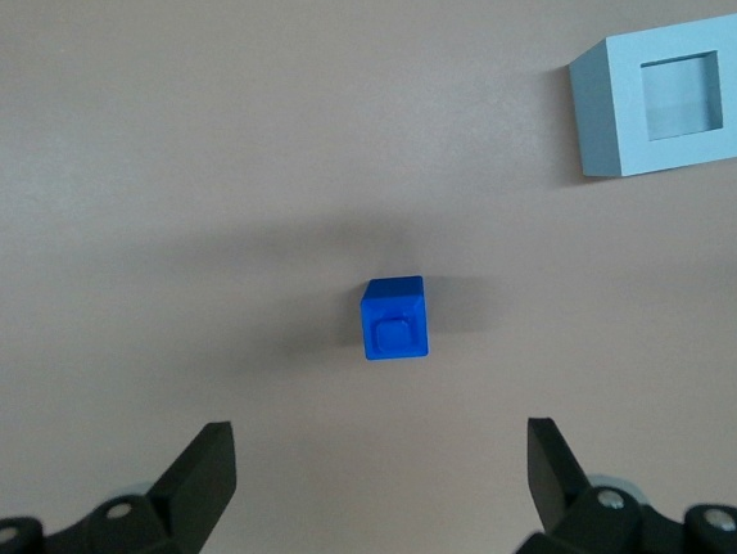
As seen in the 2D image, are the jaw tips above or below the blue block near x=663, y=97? In the 2D image, the jaw tips are below the blue block near x=663, y=97.
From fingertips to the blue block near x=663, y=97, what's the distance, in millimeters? Close to 292 millimeters.
